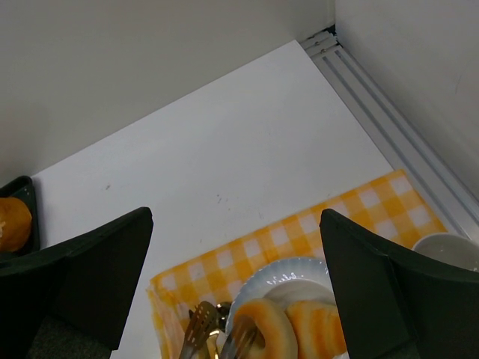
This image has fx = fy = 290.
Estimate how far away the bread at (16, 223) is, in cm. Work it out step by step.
Real size ≈ 11.1 cm
Opposite edges: (16, 198), (16, 250)
Size in the image = 250 − 198 = 52 px
Depth = focal length × real size / size in the image = 290 × 11.1 / 52 = 61.9 cm
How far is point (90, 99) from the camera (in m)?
0.610
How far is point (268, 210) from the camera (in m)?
0.513
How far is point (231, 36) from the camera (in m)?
0.610
